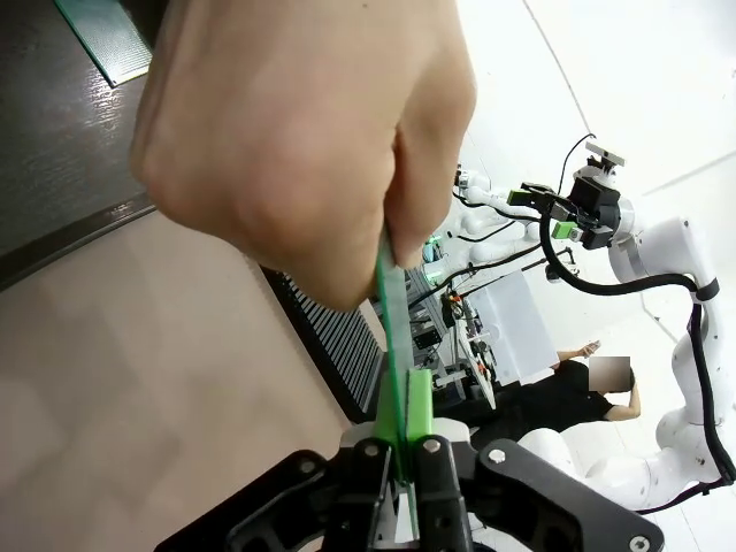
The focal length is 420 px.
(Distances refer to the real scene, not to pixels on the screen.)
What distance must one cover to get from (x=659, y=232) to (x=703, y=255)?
0.281 ft

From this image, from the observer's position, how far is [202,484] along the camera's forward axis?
0.282 m

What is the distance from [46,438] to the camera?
0.594ft

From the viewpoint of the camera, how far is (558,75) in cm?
344.1

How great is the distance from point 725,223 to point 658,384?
6.883ft

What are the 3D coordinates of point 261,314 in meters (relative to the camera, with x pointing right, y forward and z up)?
(-0.121, 0.462, -0.037)

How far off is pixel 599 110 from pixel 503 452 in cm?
442.0

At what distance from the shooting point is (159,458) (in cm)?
25.5

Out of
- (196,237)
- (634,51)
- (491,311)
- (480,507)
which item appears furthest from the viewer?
(634,51)

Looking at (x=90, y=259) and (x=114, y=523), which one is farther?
(x=90, y=259)

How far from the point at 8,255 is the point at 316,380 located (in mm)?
388

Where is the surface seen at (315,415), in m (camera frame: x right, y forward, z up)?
(-0.063, 0.477, -0.158)

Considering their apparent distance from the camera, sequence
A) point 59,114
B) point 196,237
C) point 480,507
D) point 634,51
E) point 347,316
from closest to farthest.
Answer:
point 480,507 < point 59,114 < point 196,237 < point 347,316 < point 634,51

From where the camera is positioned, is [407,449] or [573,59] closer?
[407,449]

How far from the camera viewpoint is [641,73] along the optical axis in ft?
10.484

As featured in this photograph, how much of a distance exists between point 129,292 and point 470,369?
7.923 ft

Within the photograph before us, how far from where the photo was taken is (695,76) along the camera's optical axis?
300.0 cm

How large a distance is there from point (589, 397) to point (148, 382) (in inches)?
113.50

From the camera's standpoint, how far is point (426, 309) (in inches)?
96.09

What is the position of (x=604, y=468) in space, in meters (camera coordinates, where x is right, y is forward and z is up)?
(0.429, 0.624, -0.340)

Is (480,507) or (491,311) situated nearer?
(480,507)

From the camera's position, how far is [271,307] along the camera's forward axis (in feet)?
1.600

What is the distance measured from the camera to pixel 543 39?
131.25 inches
